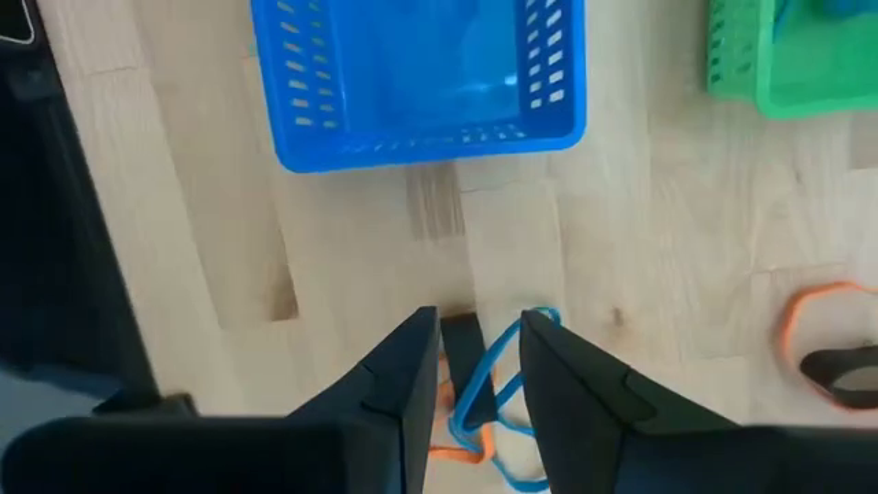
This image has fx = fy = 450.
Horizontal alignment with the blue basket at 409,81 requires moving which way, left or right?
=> left
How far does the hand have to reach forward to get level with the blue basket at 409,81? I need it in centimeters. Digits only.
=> 13
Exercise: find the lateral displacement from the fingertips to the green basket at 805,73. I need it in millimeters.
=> 156 to the right
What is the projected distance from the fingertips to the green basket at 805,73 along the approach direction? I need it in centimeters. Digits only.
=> 12
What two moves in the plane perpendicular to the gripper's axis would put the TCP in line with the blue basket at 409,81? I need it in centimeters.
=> 3 to the left, 6 up
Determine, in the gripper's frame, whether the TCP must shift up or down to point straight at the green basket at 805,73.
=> up
